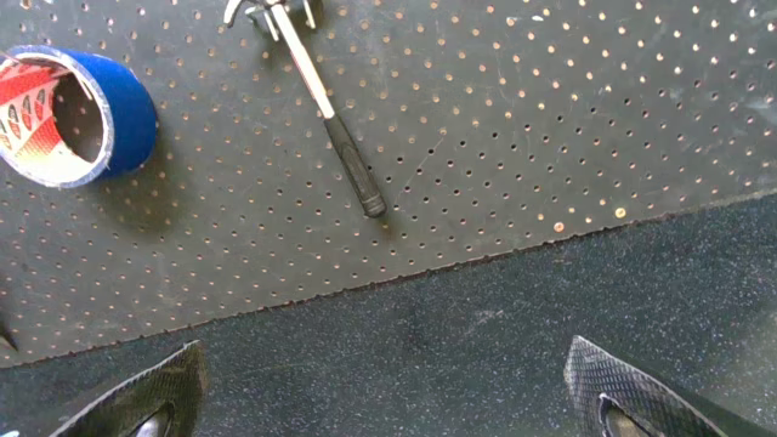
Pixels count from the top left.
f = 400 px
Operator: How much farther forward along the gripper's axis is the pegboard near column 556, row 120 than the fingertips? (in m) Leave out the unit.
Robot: 0.235
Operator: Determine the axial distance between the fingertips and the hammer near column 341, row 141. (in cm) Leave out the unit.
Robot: 21.8
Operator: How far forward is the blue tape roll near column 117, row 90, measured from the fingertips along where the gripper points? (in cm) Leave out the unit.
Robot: 20.5
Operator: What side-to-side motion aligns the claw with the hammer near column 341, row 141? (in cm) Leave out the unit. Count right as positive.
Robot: -3.8
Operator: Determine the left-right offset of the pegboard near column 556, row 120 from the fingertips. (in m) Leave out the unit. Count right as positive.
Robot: 0.127
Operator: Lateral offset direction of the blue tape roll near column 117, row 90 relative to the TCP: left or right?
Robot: left
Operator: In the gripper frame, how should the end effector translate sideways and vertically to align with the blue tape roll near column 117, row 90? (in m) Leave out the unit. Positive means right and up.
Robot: [-0.189, 0.025]
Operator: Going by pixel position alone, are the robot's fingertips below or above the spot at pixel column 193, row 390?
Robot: above
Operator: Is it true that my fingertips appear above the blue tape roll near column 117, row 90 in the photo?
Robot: no
